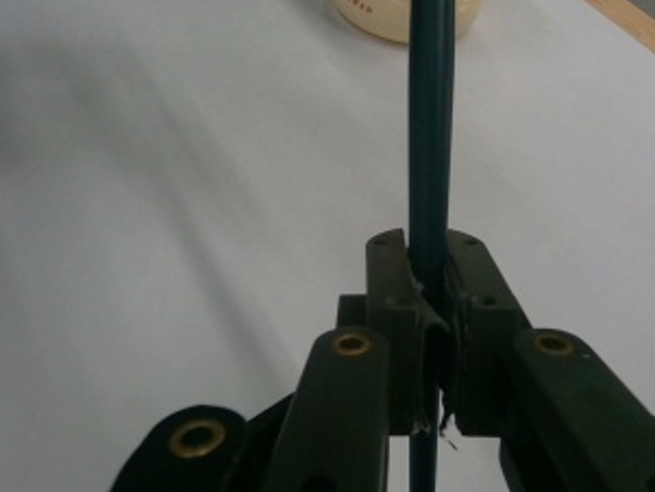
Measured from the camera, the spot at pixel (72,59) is 9.9 inches away.
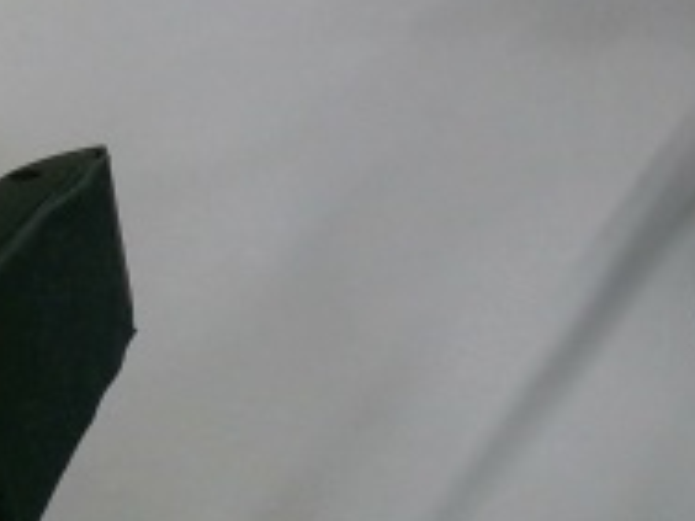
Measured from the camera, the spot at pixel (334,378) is 7.6 inches away.
